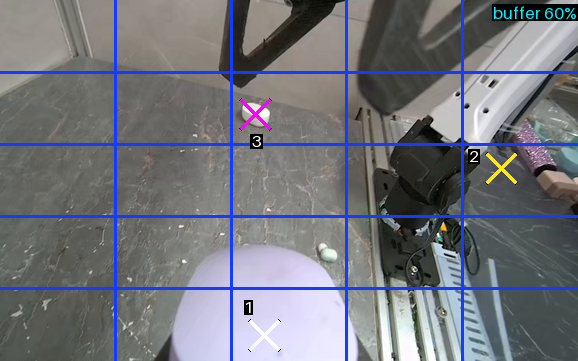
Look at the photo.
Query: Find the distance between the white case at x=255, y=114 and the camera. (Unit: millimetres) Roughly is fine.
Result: Depth: 562 millimetres.
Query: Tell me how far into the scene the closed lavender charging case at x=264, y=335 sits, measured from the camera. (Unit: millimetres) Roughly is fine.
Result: 60 millimetres from the camera.
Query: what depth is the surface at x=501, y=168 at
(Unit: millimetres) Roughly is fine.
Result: Depth: 607 millimetres.
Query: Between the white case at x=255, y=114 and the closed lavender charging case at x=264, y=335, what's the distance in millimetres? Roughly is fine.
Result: roughly 529 millimetres
